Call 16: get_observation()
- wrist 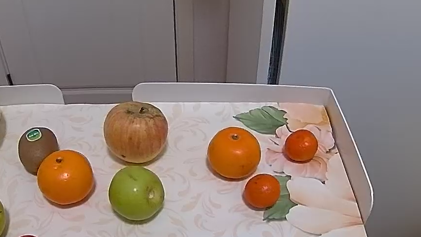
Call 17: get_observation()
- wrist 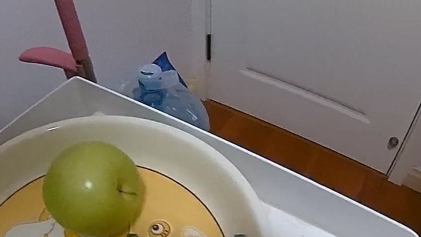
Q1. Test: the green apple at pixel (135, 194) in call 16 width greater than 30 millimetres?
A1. Yep

